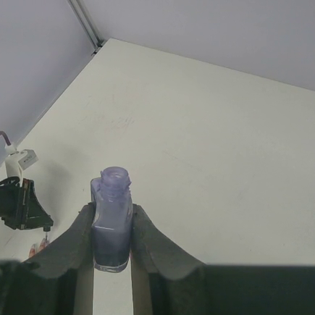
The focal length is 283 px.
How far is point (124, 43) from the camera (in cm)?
84.8
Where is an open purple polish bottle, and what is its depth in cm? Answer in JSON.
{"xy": [112, 224], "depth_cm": 11.8}
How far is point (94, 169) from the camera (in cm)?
68.2
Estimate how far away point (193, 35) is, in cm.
63.8
